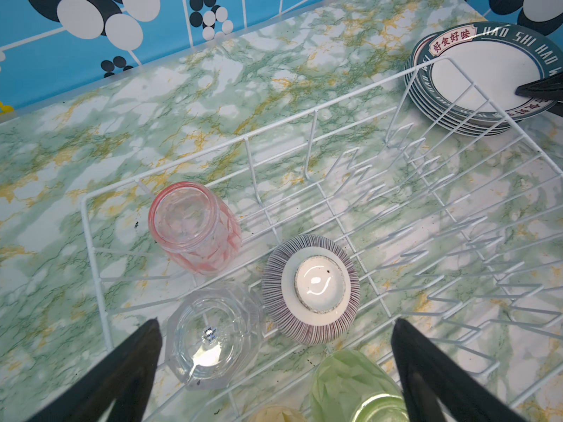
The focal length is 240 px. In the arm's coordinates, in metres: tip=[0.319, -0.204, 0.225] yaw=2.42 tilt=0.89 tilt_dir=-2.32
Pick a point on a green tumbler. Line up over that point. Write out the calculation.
Green tumbler: pixel (355, 393)
Going straight down, the gripper lands at: (265, 317)
Offset right in the image: about 0.068 m
Offset up in the image: about -0.048 m
Image right, in the arm's axes = (cos(yaw), sin(yaw)) = (cos(2.42), sin(2.42)) = (-0.751, 0.661)
Image up, in the arm's axes = (-sin(yaw), cos(yaw)) = (-0.661, -0.751)
Move = offset right * image right + offset up * image up = 0.068 * (-0.751, 0.661) + (-0.048) * (-0.661, -0.751) = (-0.019, 0.081) m
Target = tip + move = (0.319, -0.204) + (-0.019, 0.081) = (0.300, -0.123) m
Length of the move = sqrt((-0.019)^2 + 0.081^2) = 0.083 m
Lined up to begin with (within 0.02 m)? 0.083 >= 0.02, so no
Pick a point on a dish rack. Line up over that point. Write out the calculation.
Dish rack: pixel (463, 224)
Going straight down, the gripper lands at: (265, 317)
Offset right in the image: about 0.281 m
Offset up in the image: about 0.110 m
Image right, in the arm's axes = (cos(yaw), sin(yaw)) = (cos(2.42), sin(2.42)) = (-0.751, 0.661)
Image up, in the arm's axes = (-sin(yaw), cos(yaw)) = (-0.661, -0.751)
Move = offset right * image right + offset up * image up = 0.281 * (-0.751, 0.661) + 0.110 * (-0.661, -0.751) = (-0.284, 0.103) m
Target = tip + move = (0.319, -0.204) + (-0.284, 0.103) = (0.035, -0.101) m
Length of the move = sqrt((-0.284)^2 + 0.103^2) = 0.302 m
Lined up to begin with (within 0.02 m)? 0.302 >= 0.02, so no
